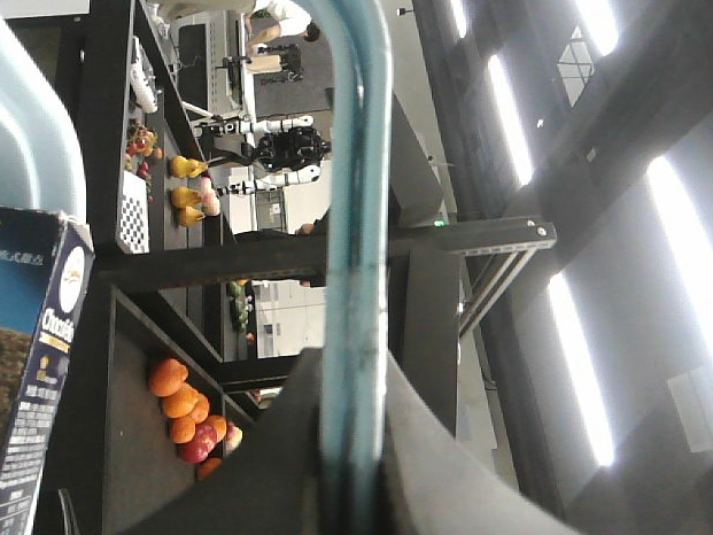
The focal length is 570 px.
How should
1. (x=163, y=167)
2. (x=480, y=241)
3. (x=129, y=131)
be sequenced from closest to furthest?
1. (x=480, y=241)
2. (x=129, y=131)
3. (x=163, y=167)

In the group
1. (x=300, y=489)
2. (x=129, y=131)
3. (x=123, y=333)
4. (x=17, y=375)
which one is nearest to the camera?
(x=300, y=489)

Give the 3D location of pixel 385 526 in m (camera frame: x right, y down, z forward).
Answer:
(0.003, 0.029, 0.065)

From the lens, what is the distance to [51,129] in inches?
8.64

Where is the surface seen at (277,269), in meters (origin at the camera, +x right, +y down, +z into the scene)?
(-0.152, 0.003, 1.083)

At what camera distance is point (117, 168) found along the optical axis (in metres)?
1.25

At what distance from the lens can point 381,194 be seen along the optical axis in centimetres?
8.3

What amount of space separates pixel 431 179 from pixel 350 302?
3.807ft

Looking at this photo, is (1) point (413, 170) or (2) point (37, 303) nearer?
(2) point (37, 303)

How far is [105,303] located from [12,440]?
36.55 inches

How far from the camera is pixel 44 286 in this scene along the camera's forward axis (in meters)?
0.21

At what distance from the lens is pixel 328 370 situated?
85 mm

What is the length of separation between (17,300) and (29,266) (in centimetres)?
1.3

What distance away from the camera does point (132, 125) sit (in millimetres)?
1574

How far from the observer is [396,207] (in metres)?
1.17

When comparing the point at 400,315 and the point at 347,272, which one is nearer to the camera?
the point at 347,272

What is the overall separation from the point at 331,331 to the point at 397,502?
28 millimetres

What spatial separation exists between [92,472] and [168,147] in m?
1.23

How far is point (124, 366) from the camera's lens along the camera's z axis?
1.04m

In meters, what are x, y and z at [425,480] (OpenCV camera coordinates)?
(0.008, 0.026, 0.070)

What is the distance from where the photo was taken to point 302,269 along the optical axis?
107.5cm

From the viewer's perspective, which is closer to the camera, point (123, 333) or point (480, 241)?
point (123, 333)

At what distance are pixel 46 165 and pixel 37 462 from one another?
115mm
